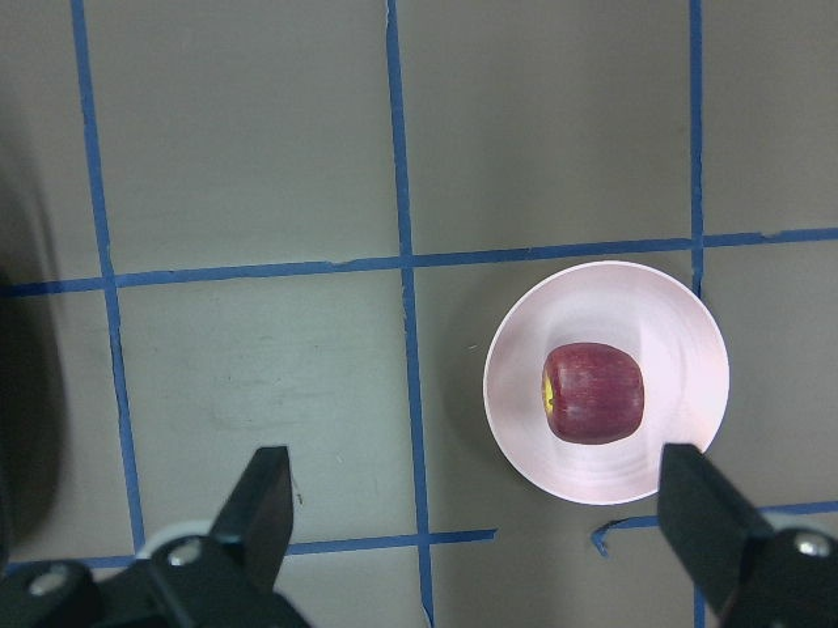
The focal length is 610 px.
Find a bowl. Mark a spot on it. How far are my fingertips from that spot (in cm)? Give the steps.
Where the fingertips would meet: at (473, 460), depth ≈ 15.9 cm
Bowl: at (626, 306), depth ≈ 49.7 cm
Forward = object depth - fingertip depth = 49.7 - 15.9 = 33.8 cm
Right of the fingertips ≈ 14.8 cm
Down from the fingertips ≈ -4.3 cm
Total distance = sqrt(forward^2 + right^2 + down^2) = sqrt(33.8^2 + 14.8^2 + (-4.3)^2) = 37.1 cm
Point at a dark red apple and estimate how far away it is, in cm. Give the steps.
Pixel: (592, 382)
Edge pixels: (593, 343), (593, 444)
Span in pixels = 444 - 343 = 101 px
True span ≈ 7.3 cm
Distance from the camera = focal length * true span / span in pixels = 610 * 7.3 / 101 = 44.1 cm
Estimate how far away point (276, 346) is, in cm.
49.6
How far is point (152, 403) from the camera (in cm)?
49.7
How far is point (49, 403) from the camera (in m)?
0.49
